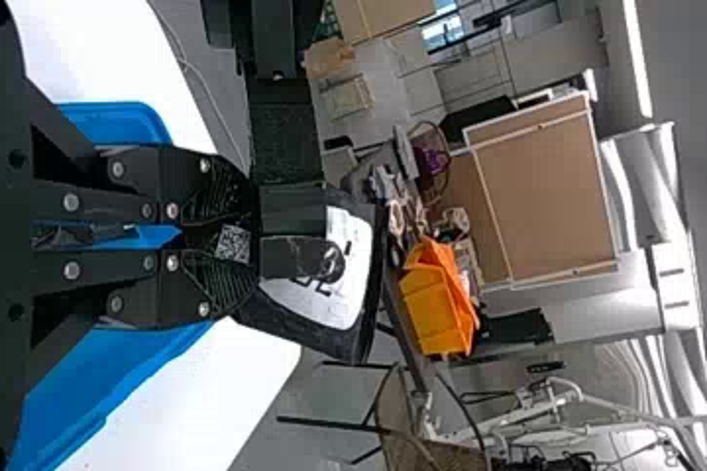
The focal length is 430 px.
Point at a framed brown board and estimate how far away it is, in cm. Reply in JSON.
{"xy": [531, 146], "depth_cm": 311.3}
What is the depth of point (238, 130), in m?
2.03
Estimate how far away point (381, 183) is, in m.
1.32
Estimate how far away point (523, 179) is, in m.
3.20
